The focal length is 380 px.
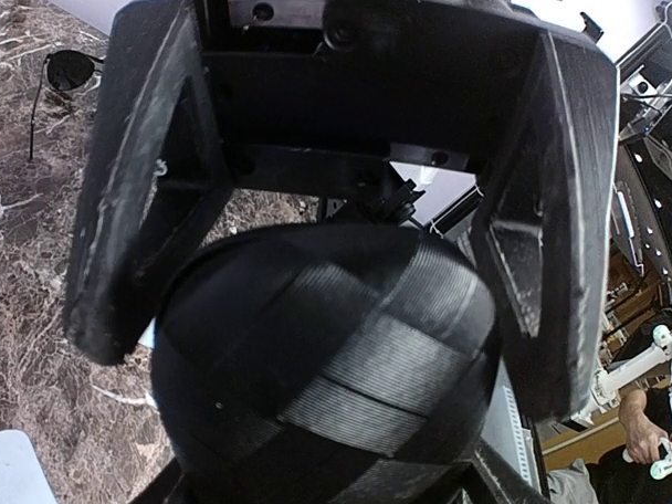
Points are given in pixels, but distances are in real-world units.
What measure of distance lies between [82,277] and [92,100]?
471 mm

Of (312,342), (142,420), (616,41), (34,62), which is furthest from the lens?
(616,41)

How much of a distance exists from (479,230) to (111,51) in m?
0.10

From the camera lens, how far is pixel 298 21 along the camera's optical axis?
0.08 m

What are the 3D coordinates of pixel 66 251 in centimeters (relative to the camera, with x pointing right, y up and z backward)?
(-23.4, 0.0, -27.3)

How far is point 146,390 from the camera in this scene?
25.9cm

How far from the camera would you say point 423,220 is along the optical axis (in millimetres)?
824

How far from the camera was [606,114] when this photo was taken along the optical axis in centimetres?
6.2

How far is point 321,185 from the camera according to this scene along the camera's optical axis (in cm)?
11.8

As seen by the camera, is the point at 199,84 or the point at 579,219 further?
the point at 199,84

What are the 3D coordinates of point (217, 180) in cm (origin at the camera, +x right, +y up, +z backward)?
(-3.5, 2.1, -10.7)

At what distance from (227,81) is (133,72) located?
0.03 metres

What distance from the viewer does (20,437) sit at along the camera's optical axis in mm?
170

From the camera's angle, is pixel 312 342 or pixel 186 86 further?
pixel 186 86

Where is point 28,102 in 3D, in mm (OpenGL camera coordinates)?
(-353, 172, -312)

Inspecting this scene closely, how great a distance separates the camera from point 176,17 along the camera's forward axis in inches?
2.62

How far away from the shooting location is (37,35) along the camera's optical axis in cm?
36.8

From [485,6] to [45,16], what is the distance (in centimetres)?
68.0

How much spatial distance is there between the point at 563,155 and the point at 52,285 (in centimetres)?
33.4

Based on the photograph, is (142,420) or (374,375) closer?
(374,375)

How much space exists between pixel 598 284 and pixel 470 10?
6.1cm

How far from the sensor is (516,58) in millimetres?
74

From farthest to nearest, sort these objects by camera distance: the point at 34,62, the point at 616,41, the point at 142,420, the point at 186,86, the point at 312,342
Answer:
1. the point at 616,41
2. the point at 34,62
3. the point at 142,420
4. the point at 186,86
5. the point at 312,342
